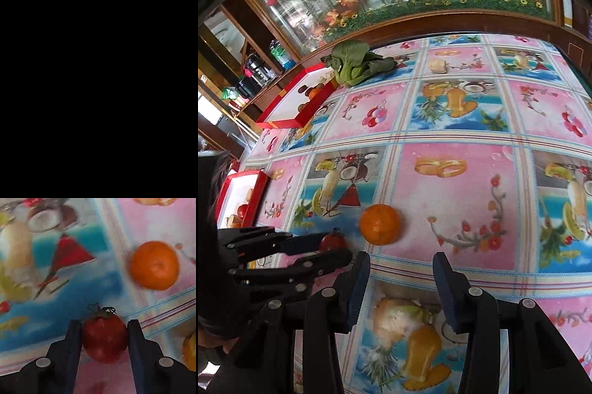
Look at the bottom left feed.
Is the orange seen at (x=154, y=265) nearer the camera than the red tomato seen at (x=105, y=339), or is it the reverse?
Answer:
red tomato
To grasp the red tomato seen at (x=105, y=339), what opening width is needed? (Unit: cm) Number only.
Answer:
2.8
